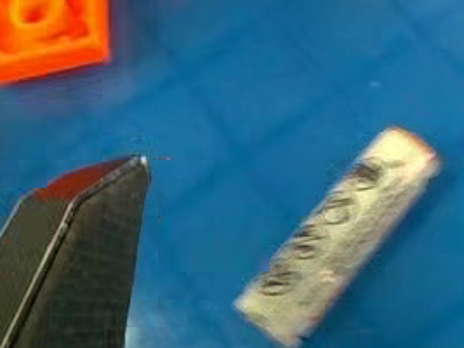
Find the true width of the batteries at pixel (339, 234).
1.5 centimeters
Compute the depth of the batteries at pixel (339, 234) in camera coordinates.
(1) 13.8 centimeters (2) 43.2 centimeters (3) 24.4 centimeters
1
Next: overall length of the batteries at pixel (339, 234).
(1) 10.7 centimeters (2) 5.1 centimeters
2
